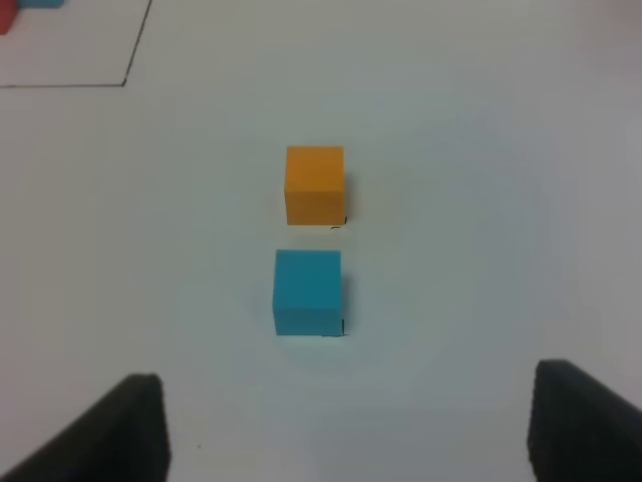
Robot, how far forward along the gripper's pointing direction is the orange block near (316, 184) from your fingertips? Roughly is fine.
Looks like 12 inches.
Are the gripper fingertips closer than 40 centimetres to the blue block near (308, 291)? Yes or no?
yes
